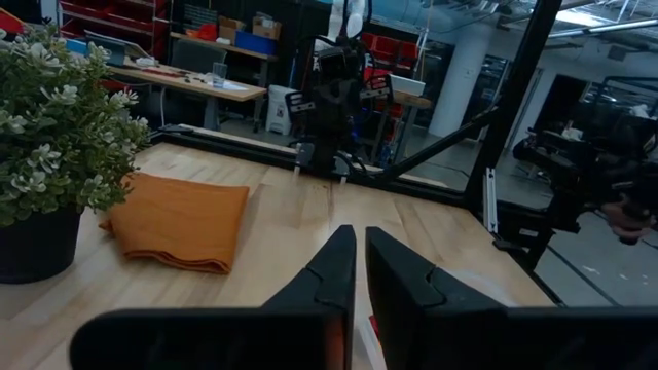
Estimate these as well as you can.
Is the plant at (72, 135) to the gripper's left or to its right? left
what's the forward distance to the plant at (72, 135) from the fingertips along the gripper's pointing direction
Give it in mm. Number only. 150
